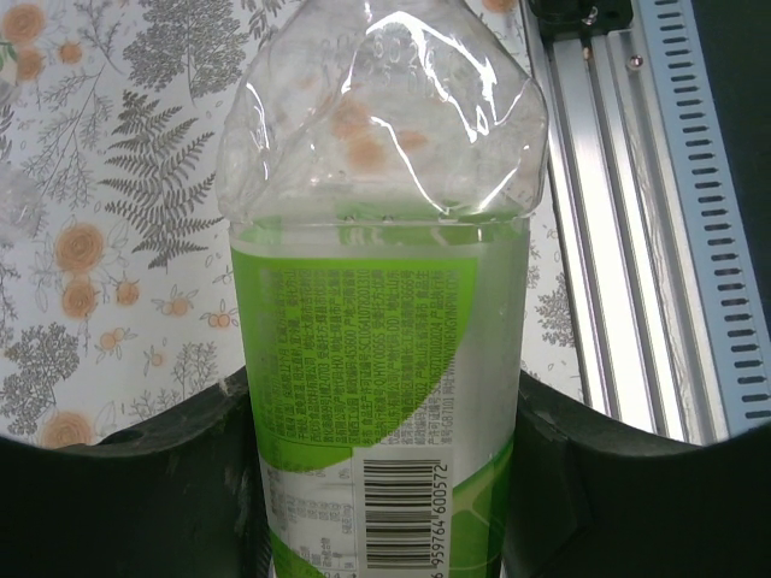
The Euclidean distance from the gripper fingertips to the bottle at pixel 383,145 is nine centimetres.
